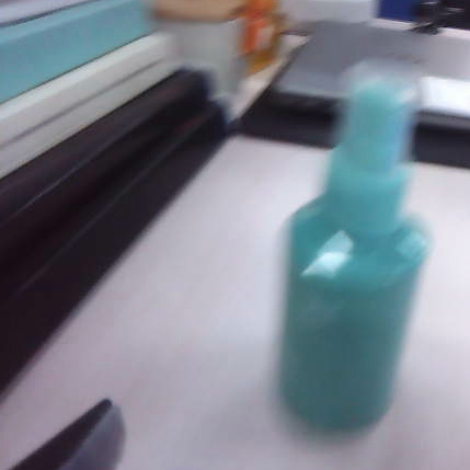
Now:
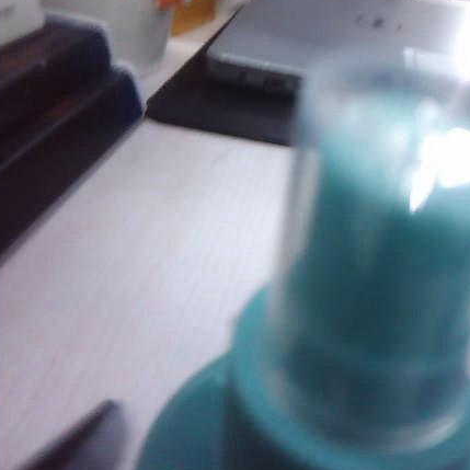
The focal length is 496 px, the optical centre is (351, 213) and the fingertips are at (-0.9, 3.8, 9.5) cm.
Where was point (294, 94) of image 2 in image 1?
[337, 113]
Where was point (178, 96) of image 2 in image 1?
[257, 118]
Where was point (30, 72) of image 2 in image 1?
[167, 103]
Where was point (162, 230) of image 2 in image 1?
[253, 201]
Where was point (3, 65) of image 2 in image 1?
[152, 98]
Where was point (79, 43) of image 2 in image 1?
[193, 83]
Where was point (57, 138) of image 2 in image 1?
[184, 145]
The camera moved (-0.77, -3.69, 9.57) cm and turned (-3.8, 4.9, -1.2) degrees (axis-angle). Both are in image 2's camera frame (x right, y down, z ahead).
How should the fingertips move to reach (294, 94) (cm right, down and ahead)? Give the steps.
Match in image 1: (337, 113)
Lens distortion: small
With the camera's turn undone = (337, 113) rotated by (3.8, -4.9, 1.2) degrees = (296, 77)
Disparity in y = 77 - 94 = -17 px
Pixels from centre = 77 - 213 = -136 px
Depth = (focal length * move down - pixels from centre * move ahead) / disparity = (496 * (-3.69) - (-136) * 9.57) / (-17) = (-1830.24 - (-1301.52)) / (-17) = -528.72 / (-17) = 31.1 cm
Right of the camera = (x - centre x) * depth / focal length = (294 - 351) * 31.1 / 496 = -3.6 cm
Down from the camera = (y - centre y) * depth / focal length = (94 - 213) * 31.1 / 496 = -7.5 cm
Offset = (right, down, depth) - fingertips = (-3.6, -7.5, 31.1) - (-0.9, 3.8, 9.5) = (-2.7, -11.3, 21.6) cm
Between the fingers? no
